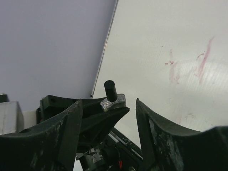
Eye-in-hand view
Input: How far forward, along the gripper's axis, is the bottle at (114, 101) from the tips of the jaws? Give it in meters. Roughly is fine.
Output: 0.03 meters
